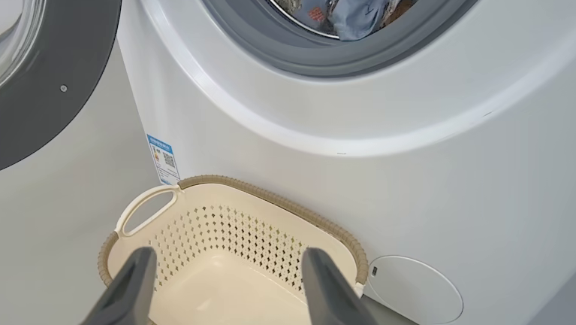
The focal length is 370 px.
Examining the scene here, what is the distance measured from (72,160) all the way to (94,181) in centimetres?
11.0

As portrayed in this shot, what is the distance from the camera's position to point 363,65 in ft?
1.124

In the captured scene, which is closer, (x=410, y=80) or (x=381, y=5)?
(x=410, y=80)

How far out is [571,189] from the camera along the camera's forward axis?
0.286 metres

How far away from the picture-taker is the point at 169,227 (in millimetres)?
480

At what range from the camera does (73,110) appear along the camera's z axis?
15.95 inches

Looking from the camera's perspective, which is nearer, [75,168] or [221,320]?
[221,320]

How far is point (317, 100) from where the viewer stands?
0.388 m

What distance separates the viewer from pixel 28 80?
13.93 inches

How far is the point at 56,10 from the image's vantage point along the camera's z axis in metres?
0.347

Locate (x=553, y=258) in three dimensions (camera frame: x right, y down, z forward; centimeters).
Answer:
(20.6, 7.6, 31.8)

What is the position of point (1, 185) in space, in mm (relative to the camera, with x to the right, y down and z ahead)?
(-597, 43, 673)

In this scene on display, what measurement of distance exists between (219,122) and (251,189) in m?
0.095

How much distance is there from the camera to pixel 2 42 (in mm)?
330

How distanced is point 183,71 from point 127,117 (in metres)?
0.503

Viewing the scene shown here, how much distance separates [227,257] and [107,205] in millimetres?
265

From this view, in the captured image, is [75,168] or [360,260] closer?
[360,260]

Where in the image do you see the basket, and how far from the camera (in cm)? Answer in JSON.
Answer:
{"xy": [262, 195], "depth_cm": 47.0}
